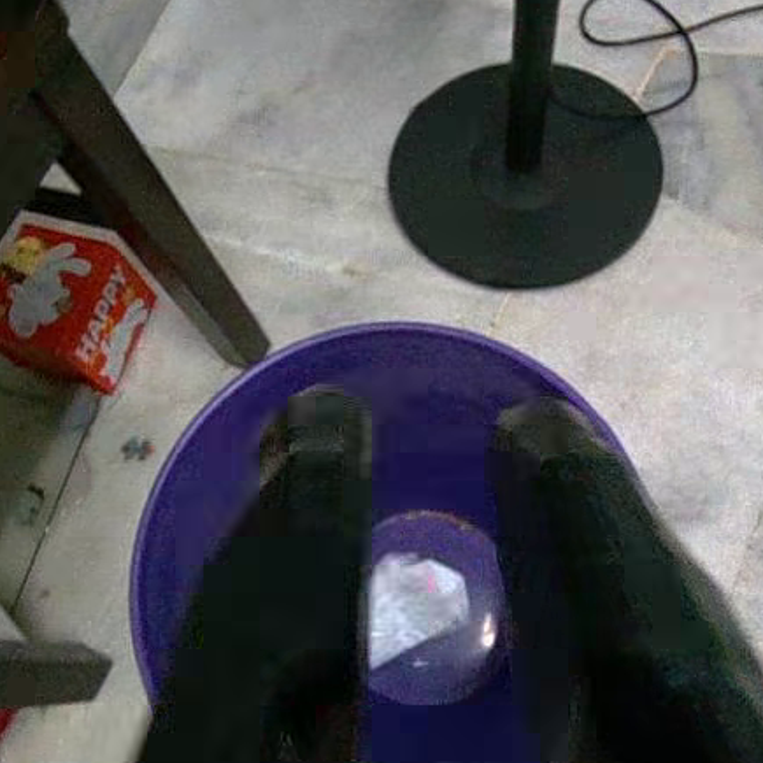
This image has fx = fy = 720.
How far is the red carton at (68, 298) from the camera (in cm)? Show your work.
Physical span: about 14.1 cm
Endpoints: (36, 367), (96, 240)
Span in pixels = sqrt((96 - 36)^2 + (367 - 240)^2) = 140 px
Distance = focal length * physical span / span in pixels = 720 * 14.1 / 140 = 72.5 cm
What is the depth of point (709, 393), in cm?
66.8
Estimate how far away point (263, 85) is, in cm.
86.5
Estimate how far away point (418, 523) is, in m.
0.647
